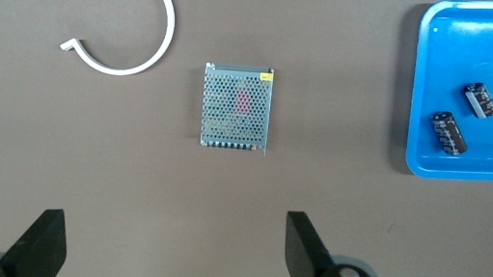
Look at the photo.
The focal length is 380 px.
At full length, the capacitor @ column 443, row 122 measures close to 2.6 in.
